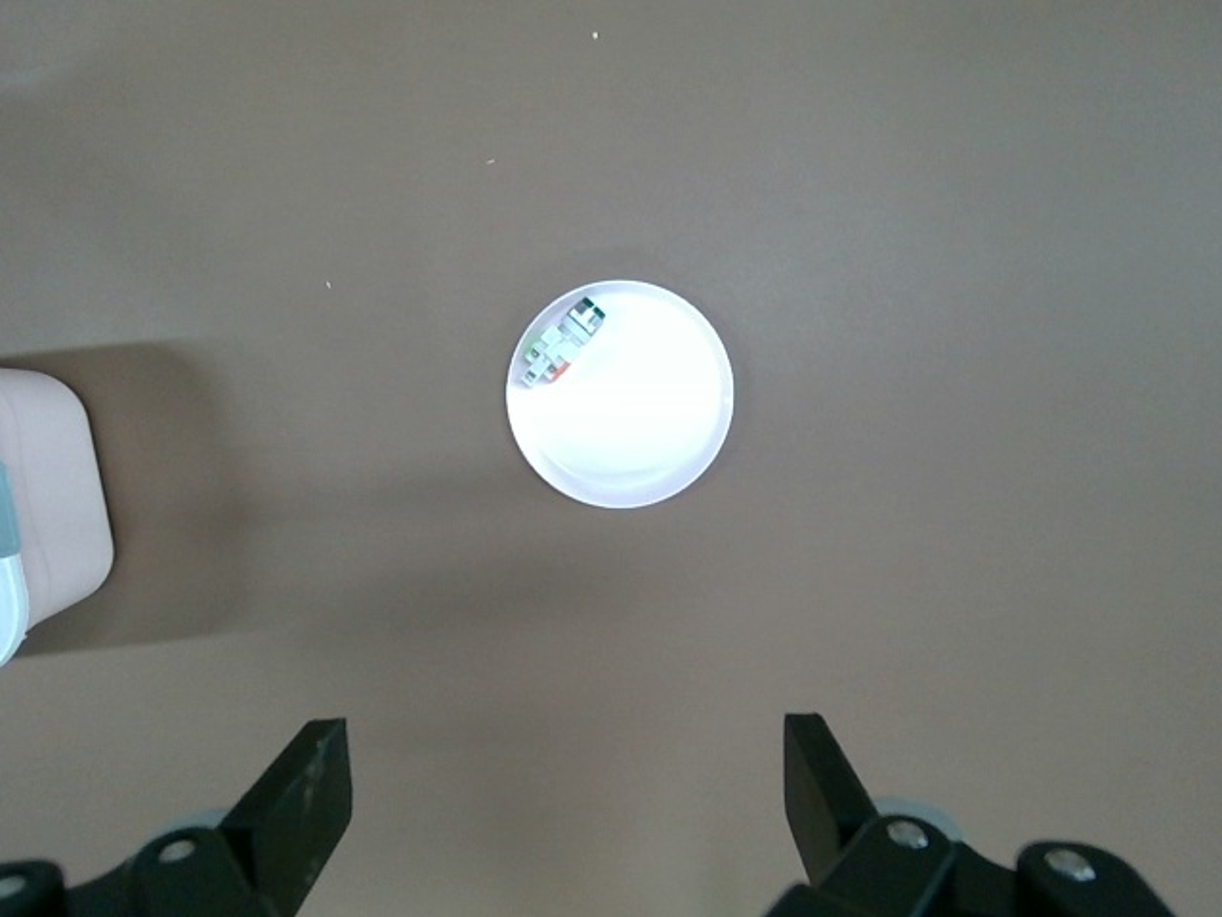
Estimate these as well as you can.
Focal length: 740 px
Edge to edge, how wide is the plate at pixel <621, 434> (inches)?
approx. 7.2 inches
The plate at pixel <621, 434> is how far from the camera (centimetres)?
approx. 61.7 centimetres
